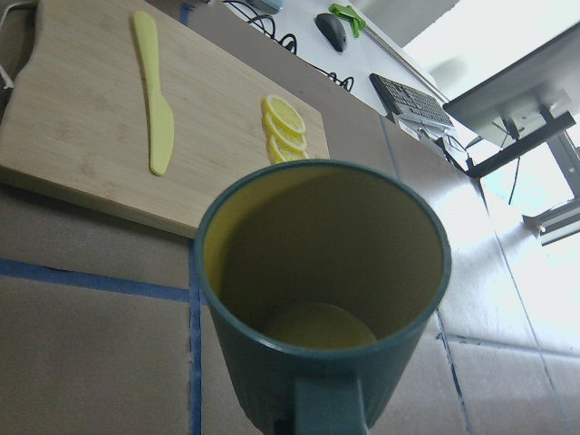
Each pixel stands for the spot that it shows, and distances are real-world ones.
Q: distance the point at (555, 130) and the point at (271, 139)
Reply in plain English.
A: Around 94.4 centimetres, point to point.
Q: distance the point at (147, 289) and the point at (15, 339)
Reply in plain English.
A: Around 8.4 centimetres, point to point.
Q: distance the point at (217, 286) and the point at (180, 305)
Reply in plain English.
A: Around 15.8 centimetres, point to point.
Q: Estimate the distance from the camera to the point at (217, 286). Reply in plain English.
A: Roughly 16.0 centimetres from the viewpoint.
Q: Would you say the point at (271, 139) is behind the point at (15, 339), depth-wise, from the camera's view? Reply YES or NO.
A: YES
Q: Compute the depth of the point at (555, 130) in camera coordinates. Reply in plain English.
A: Somewhere near 106.9 centimetres.
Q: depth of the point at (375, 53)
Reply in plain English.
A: It's roughly 126.4 centimetres from the lens.
